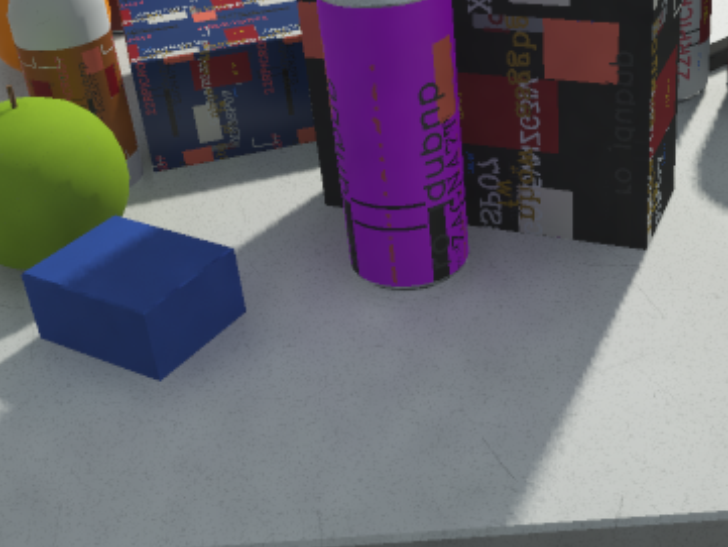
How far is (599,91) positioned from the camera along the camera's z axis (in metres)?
0.464

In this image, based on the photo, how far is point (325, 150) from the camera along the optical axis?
543 millimetres

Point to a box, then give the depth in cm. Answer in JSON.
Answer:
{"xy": [136, 295], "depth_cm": 44.5}

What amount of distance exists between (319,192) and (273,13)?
0.120 metres

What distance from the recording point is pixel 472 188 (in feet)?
1.698

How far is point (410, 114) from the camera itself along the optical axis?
0.440 meters

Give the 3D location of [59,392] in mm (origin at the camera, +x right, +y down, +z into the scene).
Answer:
(-119, 47, 454)

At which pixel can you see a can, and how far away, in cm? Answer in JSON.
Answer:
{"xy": [396, 118], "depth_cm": 44.0}

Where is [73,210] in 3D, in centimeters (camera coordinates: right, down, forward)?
(-12.6, -2.7, 50.0)

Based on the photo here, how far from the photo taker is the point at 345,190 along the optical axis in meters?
0.474

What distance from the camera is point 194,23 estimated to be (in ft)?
2.049

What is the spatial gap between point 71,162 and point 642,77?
0.247m

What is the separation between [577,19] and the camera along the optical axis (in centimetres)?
45.1

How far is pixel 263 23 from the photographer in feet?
2.015
